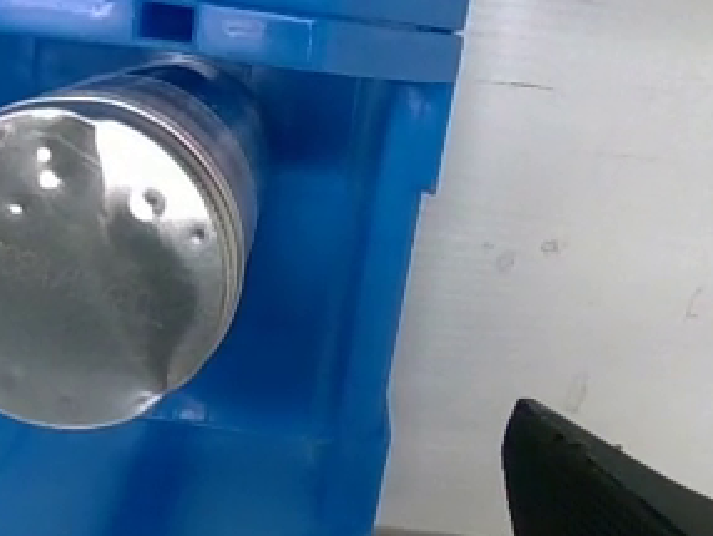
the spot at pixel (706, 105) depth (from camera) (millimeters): 313
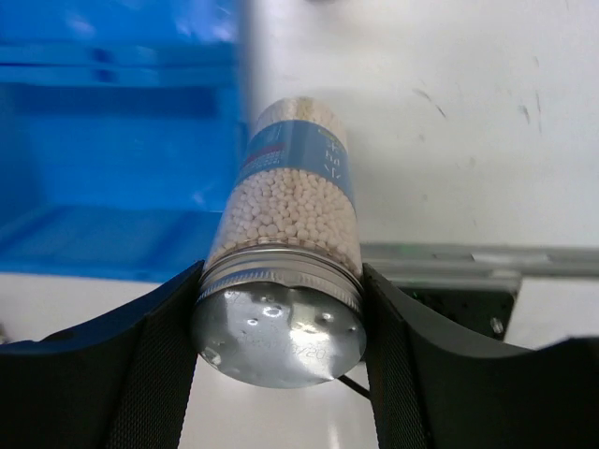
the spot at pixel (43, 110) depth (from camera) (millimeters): 329
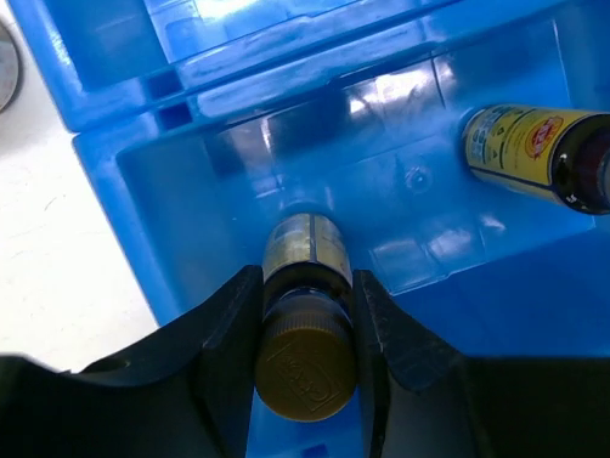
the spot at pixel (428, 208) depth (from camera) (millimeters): 277
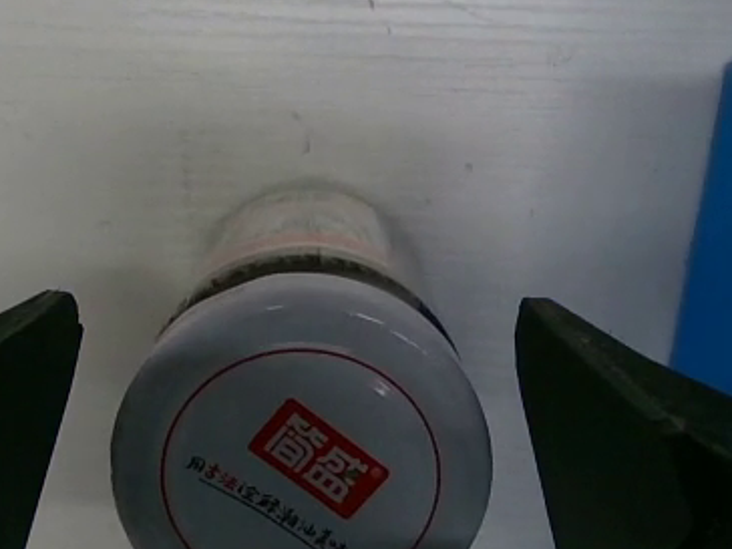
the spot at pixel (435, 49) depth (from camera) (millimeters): 202
